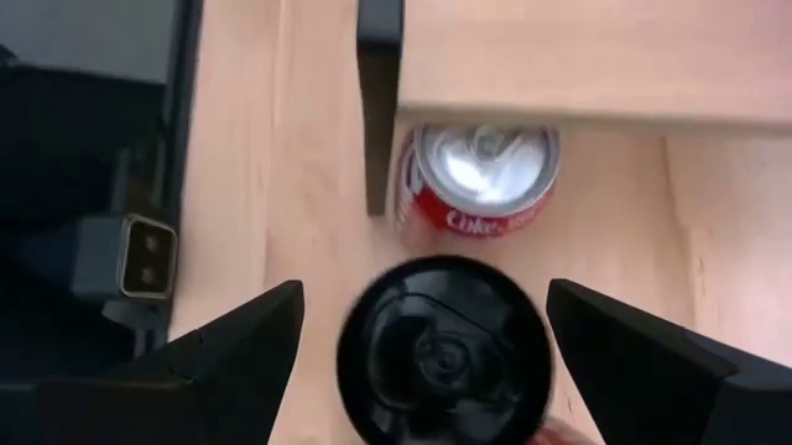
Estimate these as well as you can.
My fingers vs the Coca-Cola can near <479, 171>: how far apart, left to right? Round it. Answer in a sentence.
I need to move sideways to line up with the Coca-Cola can near <479, 171>, and the move is 2 centimetres right.
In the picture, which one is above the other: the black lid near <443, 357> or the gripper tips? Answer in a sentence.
In the picture, the gripper tips are above the black lid near <443, 357>.
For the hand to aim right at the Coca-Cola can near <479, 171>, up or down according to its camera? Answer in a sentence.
Pointing the TCP at the Coca-Cola can near <479, 171> means moving it in the image up.
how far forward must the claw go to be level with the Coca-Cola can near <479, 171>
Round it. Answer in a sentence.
Depth-wise, along the approach, the Coca-Cola can near <479, 171> lies in front of the fingers by 5 centimetres.
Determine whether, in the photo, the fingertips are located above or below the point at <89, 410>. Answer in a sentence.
In the photo, the fingertips are above the point at <89, 410>.
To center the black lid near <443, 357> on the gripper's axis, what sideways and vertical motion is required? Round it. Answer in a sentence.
To line the gripper up with the black lid near <443, 357>, it should move 0 centimetres right and 1 centimetre down.
